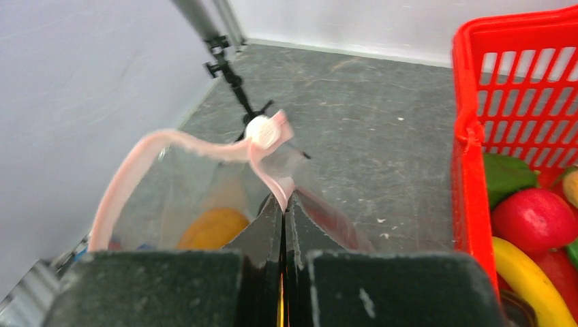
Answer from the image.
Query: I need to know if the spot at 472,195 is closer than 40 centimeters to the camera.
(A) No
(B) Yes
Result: B
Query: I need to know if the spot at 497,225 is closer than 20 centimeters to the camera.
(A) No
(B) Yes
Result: A
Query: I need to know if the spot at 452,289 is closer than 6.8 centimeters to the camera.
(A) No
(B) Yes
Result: B
